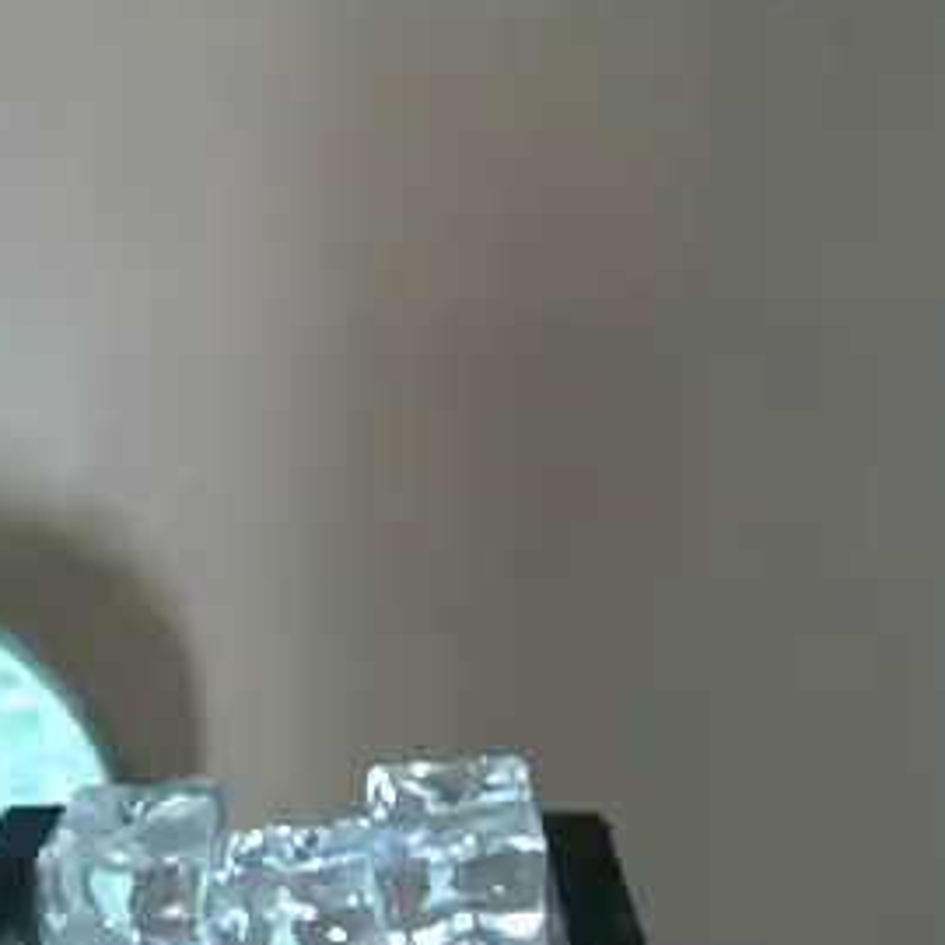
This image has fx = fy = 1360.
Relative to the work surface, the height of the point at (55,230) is 0 inches.
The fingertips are 9 inches off the work surface.
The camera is 15 inches above the work surface.
